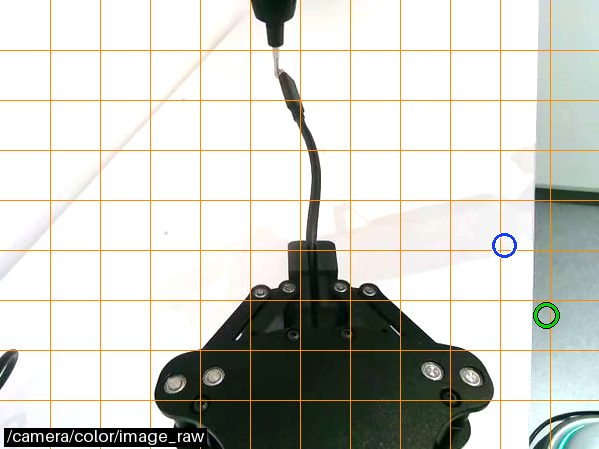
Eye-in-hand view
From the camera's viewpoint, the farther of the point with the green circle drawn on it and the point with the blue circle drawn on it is the point with the green circle drawn on it.
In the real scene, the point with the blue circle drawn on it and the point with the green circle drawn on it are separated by 1014 millimetres, point to point.
